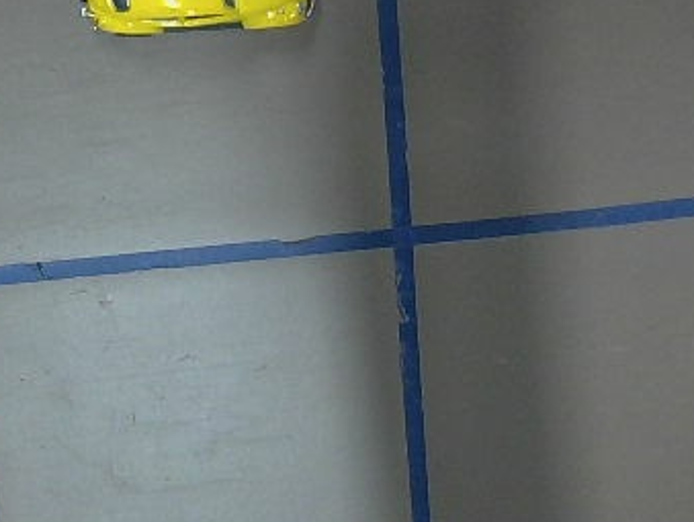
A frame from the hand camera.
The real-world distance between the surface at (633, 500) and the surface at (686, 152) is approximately 7.7 in.
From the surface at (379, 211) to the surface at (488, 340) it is 3.6 in.
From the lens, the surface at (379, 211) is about 19.6 in away.
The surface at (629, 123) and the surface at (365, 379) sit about 7.5 in from each other.
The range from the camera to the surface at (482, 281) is 20.1 in.
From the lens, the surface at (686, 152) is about 19.8 in away.
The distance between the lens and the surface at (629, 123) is 19.6 in.
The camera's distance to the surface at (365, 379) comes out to 20.4 in.
